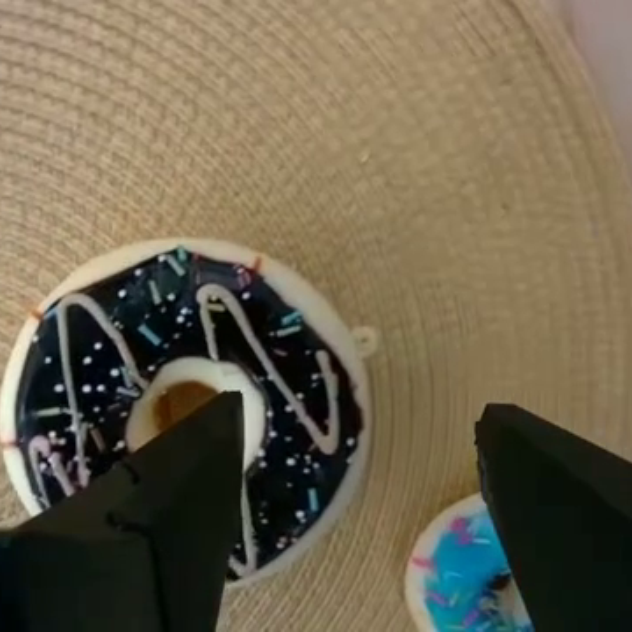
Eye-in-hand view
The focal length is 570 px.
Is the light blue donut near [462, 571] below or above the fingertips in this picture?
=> below
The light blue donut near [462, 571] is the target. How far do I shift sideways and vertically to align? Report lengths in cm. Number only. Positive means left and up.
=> (-2.7, -5.3)
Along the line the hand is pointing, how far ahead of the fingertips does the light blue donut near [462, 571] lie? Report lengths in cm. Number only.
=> 1.7
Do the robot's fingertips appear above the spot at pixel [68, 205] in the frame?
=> no
